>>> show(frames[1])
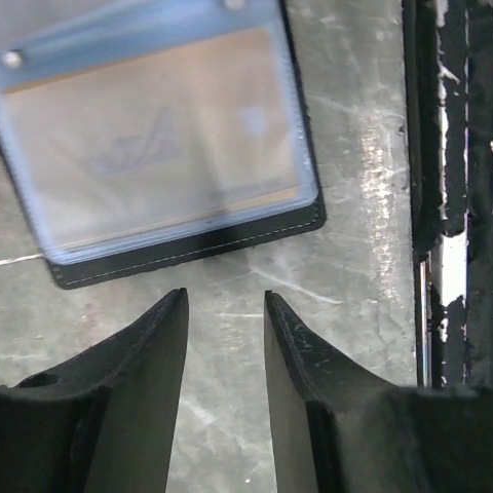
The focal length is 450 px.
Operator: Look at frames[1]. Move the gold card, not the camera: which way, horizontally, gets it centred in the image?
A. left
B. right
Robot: B
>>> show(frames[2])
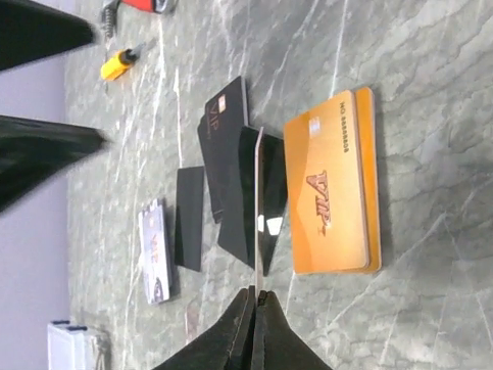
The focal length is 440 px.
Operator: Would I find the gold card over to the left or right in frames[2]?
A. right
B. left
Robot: A
